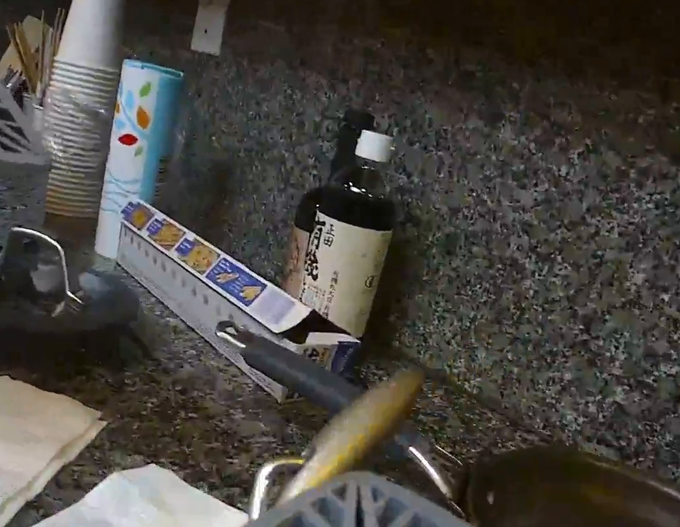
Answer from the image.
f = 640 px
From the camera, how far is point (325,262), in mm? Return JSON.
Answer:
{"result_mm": 544}
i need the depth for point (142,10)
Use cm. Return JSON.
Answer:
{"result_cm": 98.3}
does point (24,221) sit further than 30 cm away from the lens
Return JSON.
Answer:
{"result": true}
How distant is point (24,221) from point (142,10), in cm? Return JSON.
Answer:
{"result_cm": 48.7}
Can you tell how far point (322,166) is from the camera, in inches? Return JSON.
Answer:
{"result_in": 28.0}
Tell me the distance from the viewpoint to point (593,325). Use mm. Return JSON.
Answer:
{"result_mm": 497}
